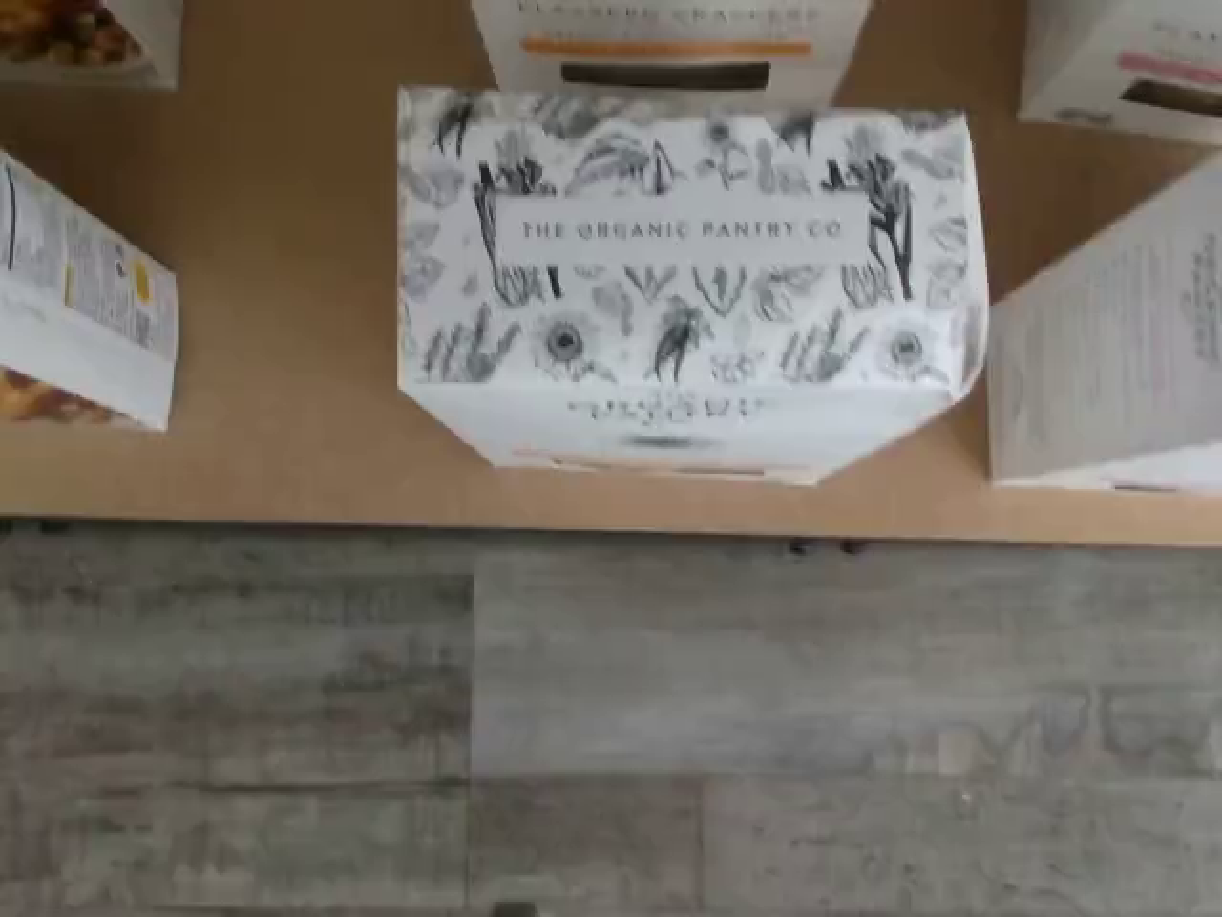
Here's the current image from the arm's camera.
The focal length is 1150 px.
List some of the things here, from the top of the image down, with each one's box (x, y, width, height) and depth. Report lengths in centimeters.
1. white food box: [474, 0, 397, 107], 37.3 cm
2. white food box: [1022, 0, 200, 143], 37.8 cm
3. white patterned cardboard box: [399, 88, 590, 395], 23.6 cm
4. white food box: [0, 151, 178, 279], 35.1 cm
5. white food box: [989, 159, 233, 332], 31.8 cm

